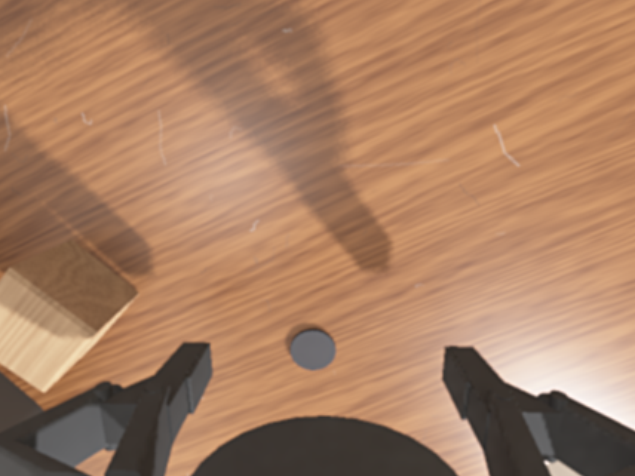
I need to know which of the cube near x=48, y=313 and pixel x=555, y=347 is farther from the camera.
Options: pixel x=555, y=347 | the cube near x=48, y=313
pixel x=555, y=347
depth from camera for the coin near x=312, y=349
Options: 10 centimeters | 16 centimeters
16 centimeters
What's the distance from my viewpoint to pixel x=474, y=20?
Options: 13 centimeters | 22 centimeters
13 centimeters
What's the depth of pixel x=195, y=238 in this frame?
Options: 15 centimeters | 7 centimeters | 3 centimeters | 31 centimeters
15 centimeters
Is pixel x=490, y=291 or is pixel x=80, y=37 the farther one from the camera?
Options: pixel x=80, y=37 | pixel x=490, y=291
pixel x=490, y=291
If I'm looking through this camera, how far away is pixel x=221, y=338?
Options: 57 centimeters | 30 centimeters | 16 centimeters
16 centimeters
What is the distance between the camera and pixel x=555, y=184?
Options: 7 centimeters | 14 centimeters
14 centimeters
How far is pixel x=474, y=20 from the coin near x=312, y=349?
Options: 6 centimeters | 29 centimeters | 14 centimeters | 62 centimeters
14 centimeters
